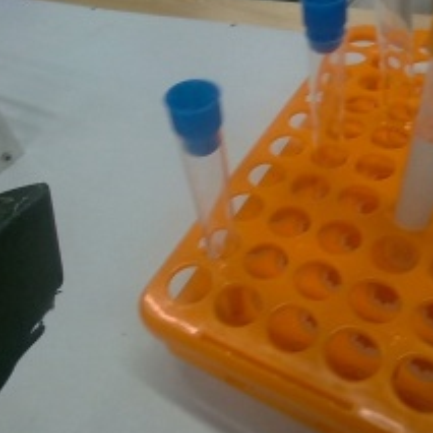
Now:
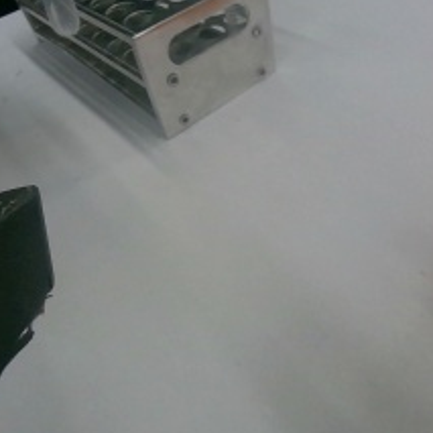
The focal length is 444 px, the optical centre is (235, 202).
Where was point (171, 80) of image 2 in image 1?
out of view
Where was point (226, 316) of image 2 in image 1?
out of view
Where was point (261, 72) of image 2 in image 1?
[6, 158]
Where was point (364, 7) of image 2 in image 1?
[113, 75]
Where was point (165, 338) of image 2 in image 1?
out of view
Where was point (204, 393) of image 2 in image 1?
out of view
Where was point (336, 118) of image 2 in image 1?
[73, 193]
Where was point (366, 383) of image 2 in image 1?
out of view
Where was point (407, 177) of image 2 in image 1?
[125, 241]
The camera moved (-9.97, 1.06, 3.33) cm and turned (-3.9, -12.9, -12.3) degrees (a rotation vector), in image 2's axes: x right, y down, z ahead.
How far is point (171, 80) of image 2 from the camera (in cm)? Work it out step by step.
Same point in image 1: out of view, so can't triangulate
Depth ≈ 27.5 cm
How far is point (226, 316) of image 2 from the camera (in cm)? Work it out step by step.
Same point in image 1: out of view, so can't triangulate
Depth ≈ 20.2 cm
